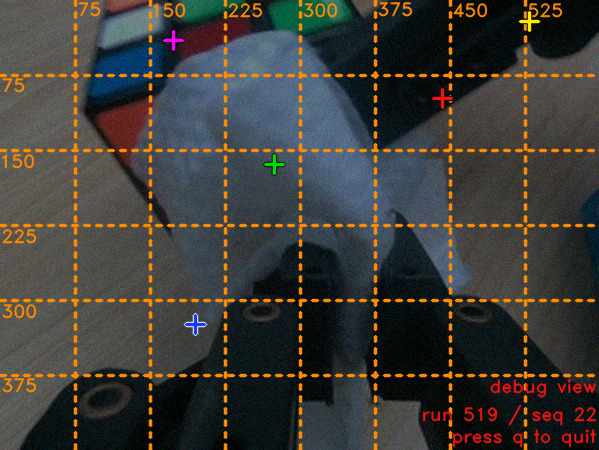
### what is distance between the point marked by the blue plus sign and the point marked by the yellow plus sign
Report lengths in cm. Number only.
13.9

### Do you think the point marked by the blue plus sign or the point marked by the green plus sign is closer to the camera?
point marked by the green plus sign

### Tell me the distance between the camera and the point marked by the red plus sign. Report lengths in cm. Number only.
8.5

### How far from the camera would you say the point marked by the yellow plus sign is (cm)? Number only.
7.5

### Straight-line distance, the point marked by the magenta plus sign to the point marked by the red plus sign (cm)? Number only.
5.6

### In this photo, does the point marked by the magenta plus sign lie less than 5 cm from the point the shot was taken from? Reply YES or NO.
NO

